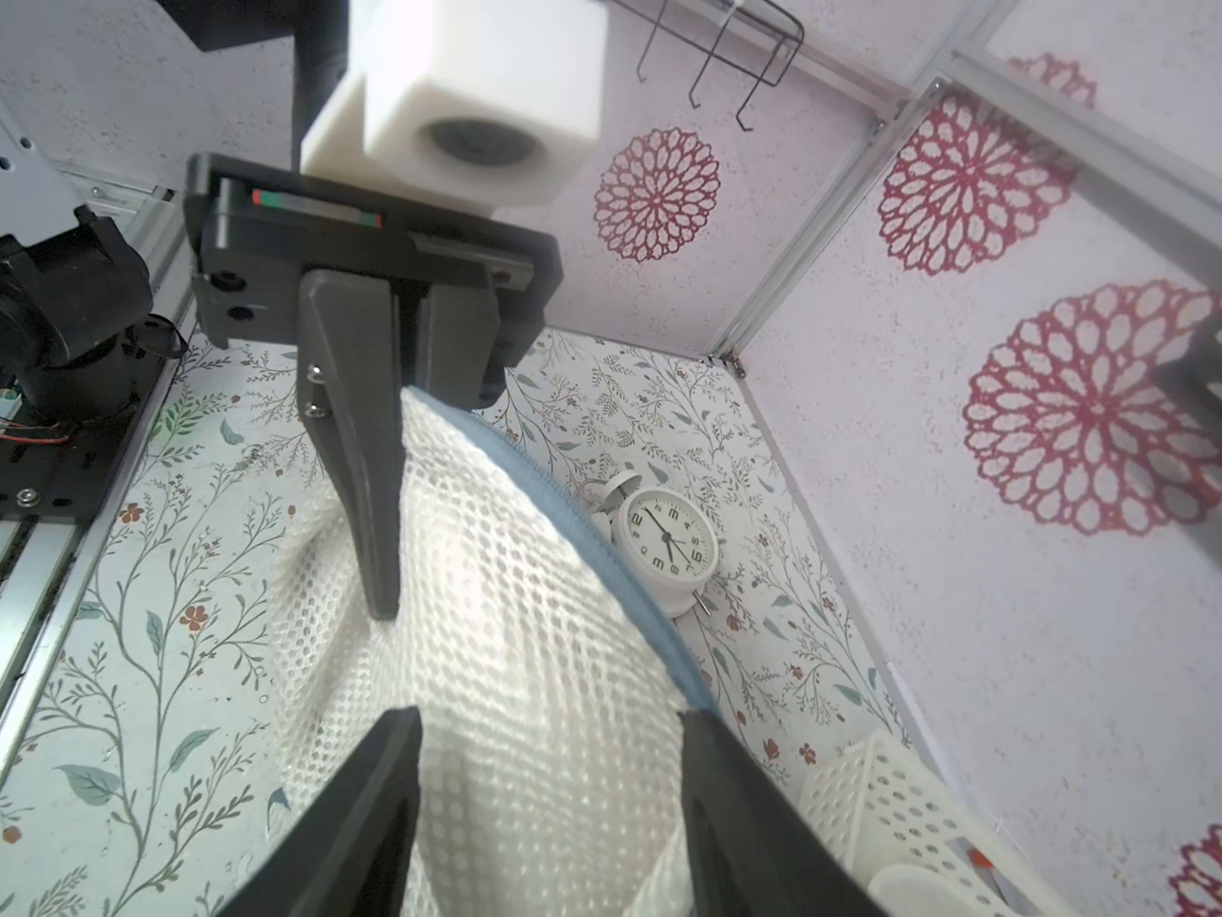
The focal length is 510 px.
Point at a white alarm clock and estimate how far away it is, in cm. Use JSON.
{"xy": [663, 536], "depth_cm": 49.6}
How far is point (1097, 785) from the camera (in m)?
0.435
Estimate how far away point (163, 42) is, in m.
0.504
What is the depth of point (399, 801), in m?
0.082
